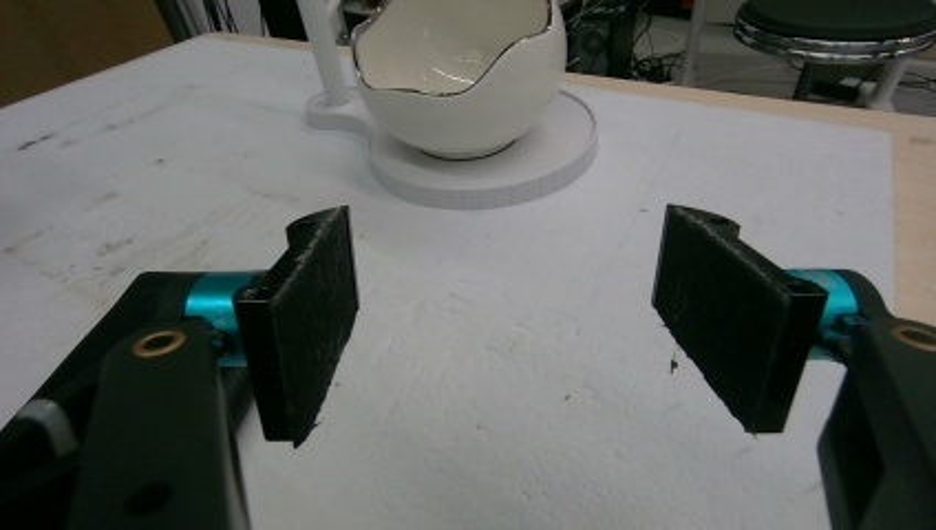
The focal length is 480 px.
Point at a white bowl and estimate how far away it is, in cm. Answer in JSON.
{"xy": [460, 60], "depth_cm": 34.6}
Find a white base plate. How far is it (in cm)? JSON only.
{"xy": [504, 179], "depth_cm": 29.9}
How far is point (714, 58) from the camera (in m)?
2.041
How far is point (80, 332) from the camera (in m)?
0.253
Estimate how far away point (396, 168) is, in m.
0.321
